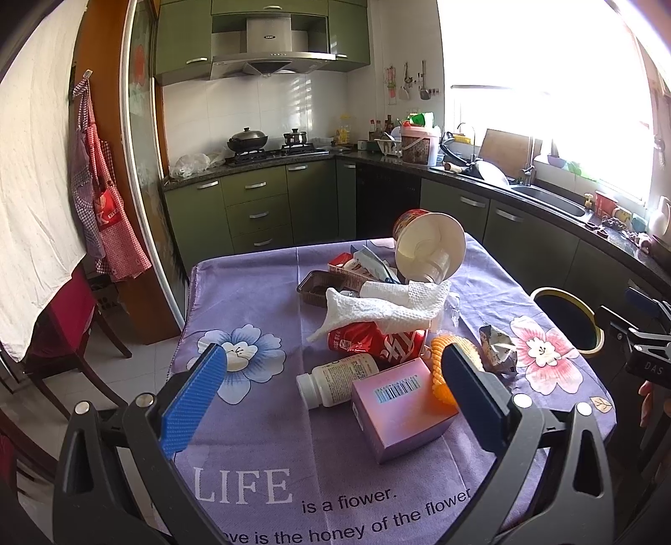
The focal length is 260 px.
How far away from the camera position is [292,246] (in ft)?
6.559

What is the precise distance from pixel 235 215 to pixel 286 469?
5.633ft

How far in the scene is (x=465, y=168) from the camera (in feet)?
3.467

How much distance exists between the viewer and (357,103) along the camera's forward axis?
79.85 inches

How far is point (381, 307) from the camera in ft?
0.908

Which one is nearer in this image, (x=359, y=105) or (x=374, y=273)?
(x=374, y=273)

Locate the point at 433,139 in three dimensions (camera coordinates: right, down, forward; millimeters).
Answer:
(527, -708, 1149)

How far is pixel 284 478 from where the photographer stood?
7.30 inches

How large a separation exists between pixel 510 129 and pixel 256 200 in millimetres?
1756

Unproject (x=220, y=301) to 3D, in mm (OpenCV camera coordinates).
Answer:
(-200, 47, 427)

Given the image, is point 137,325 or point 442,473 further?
point 137,325

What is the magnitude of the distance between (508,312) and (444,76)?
1737 millimetres

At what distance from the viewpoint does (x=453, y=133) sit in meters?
1.399

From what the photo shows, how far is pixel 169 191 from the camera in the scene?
136.4cm

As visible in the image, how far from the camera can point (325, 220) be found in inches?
80.15

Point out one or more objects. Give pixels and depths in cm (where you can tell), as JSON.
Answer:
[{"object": "wooden chair", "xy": [71, 336]}, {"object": "pink box", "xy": [399, 413], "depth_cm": 19.5}, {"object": "purple flowered tablecloth", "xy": [259, 427], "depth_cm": 23.5}, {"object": "white pill bottle", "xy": [336, 377], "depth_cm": 24.5}, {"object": "orange foam net", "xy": [437, 376]}, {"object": "white paper towel", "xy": [378, 308], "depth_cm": 27.3}]

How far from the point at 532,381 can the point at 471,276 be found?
0.853ft

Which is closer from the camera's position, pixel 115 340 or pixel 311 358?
pixel 311 358
